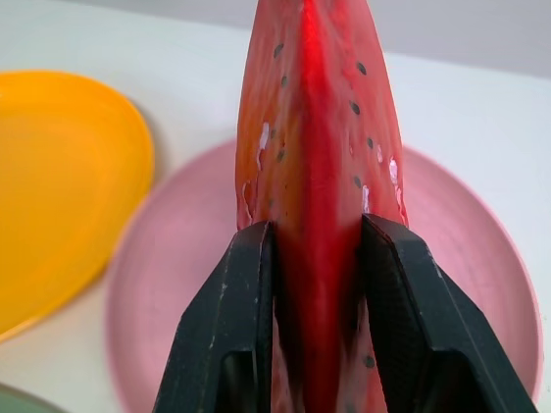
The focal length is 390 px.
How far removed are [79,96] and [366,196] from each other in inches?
10.44

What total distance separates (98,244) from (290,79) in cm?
17.7

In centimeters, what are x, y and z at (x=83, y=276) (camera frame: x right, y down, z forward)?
(-10.4, 3.8, 20.9)

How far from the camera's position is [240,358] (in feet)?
0.20

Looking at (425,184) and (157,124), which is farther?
(157,124)

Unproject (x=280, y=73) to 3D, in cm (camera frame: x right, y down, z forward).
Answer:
(0.1, -3.4, 9.9)

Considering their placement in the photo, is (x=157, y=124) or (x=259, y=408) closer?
(x=259, y=408)

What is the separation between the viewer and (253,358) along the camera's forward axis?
6.0 centimetres

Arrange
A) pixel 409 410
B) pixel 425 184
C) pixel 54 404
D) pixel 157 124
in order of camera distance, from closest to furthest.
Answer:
pixel 409 410 → pixel 54 404 → pixel 425 184 → pixel 157 124

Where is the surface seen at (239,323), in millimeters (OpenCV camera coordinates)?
(-6, 19, 62)

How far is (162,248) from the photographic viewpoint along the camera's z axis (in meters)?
0.21

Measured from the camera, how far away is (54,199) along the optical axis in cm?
24.7

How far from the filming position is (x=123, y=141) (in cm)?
26.7

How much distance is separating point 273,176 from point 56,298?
166 millimetres

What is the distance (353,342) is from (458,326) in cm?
2.4

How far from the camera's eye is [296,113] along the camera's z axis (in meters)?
0.09

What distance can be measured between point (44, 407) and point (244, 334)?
0.17m

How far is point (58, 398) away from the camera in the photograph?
7.06 inches

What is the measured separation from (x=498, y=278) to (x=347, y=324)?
15.9cm

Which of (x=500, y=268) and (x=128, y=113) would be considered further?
(x=128, y=113)

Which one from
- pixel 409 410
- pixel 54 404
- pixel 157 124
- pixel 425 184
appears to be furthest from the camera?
pixel 157 124

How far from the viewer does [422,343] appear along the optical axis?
2.38 inches

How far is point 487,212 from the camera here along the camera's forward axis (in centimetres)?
22.4
